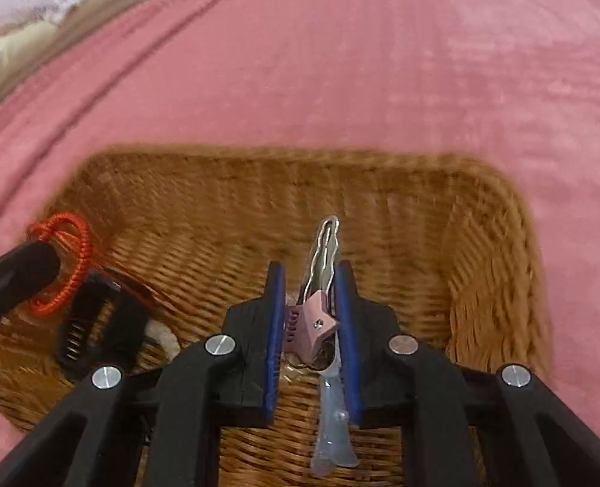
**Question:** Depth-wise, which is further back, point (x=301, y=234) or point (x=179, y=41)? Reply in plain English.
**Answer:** For point (x=301, y=234) versus point (x=179, y=41), the deeper object is point (x=179, y=41).

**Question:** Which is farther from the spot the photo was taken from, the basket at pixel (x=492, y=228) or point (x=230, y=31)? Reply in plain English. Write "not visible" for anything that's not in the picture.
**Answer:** For the basket at pixel (x=492, y=228) versus point (x=230, y=31), the deeper object is point (x=230, y=31).

